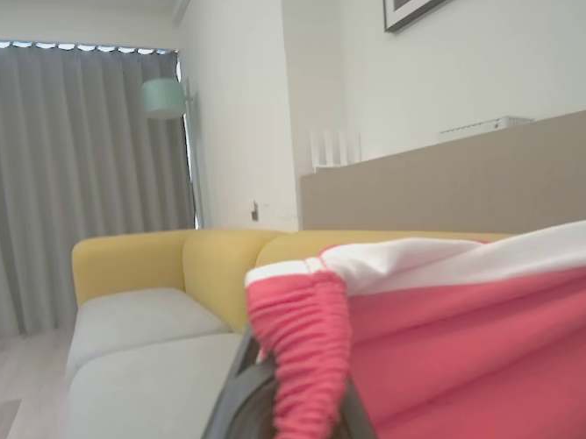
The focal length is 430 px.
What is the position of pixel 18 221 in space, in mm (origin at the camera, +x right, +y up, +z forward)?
(-1995, -10, 3073)

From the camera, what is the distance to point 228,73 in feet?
8.156

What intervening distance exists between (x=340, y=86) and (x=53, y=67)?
2.429 m

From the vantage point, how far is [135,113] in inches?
136.30

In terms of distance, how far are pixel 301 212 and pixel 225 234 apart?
1.294 ft

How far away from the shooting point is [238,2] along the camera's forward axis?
7.408 ft

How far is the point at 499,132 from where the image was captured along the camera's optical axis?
36.82 inches

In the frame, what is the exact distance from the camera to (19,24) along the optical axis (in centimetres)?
309.4

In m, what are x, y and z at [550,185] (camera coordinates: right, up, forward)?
(0.491, 0.064, 0.833)

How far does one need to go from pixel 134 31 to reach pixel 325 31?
7.107ft

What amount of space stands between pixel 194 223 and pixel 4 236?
1.390 meters

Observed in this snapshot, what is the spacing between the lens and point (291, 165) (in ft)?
6.001

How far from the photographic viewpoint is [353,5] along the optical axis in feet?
6.017

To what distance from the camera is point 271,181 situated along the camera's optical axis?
204.0cm

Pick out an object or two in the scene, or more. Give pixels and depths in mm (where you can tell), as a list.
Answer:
- garment (557,391)
- yellow sofa (213,265): 1880 mm

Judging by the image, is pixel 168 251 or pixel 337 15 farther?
pixel 168 251

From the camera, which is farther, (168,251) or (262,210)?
(168,251)

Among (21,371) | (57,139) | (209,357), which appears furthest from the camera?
(57,139)
